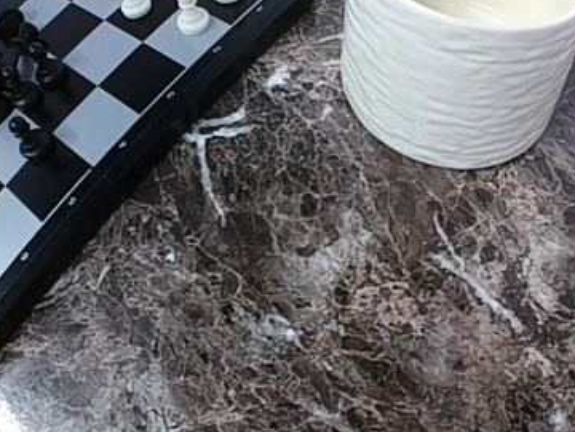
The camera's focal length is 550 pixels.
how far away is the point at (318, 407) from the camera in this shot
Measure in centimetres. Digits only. 19.9
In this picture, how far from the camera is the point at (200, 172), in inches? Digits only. 9.6
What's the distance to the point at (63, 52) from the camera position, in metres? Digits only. 0.262
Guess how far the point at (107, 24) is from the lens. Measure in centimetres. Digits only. 26.6
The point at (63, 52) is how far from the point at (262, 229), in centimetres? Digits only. 14.4
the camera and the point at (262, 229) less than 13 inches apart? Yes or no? Yes
